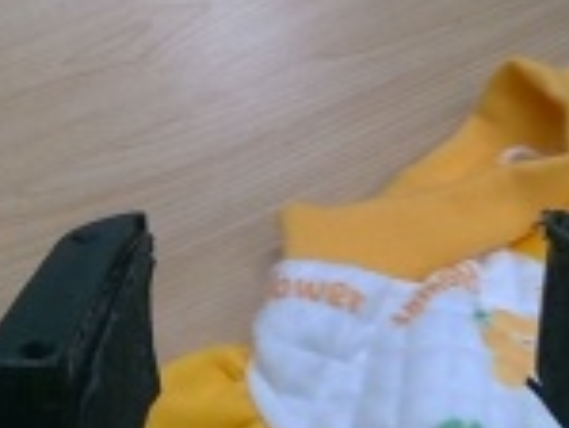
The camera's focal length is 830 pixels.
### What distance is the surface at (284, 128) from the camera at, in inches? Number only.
10.8

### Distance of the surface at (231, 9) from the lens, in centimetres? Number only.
31.5

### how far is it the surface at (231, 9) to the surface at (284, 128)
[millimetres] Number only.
67

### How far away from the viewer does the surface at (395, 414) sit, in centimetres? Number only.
18.6

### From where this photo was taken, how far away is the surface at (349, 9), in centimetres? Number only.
31.8

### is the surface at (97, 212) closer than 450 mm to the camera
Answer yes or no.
Yes

